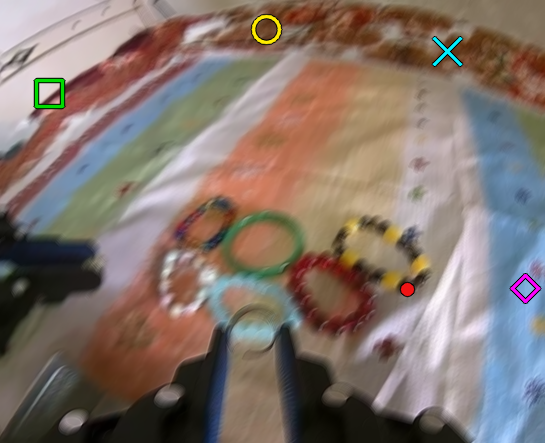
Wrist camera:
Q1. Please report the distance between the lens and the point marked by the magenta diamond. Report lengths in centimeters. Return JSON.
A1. {"value_cm": 21}

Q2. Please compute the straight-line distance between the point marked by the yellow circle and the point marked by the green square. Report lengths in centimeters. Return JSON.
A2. {"value_cm": 70}

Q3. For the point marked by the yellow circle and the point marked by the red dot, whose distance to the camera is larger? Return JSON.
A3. {"value": "point marked by the yellow circle"}

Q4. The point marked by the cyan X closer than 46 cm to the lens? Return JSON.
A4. {"value": false}

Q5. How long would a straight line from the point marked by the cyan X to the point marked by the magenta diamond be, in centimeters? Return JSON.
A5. {"value_cm": 68}

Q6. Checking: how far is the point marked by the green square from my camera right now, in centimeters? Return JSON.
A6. {"value_cm": 76}

